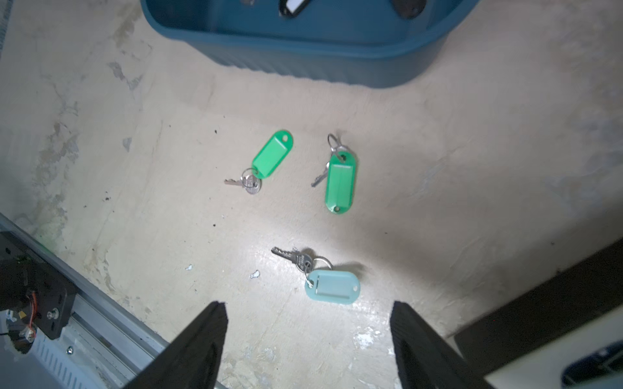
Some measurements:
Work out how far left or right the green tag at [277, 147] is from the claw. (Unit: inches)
Left: 1 in.
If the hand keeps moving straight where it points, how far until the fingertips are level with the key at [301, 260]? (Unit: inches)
About 3 in.
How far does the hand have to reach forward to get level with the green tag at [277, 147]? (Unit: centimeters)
About 14 cm.
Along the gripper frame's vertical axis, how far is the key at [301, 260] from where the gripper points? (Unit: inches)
Down: 2 in.
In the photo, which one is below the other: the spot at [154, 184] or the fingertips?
The fingertips.
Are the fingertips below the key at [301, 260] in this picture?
Yes.
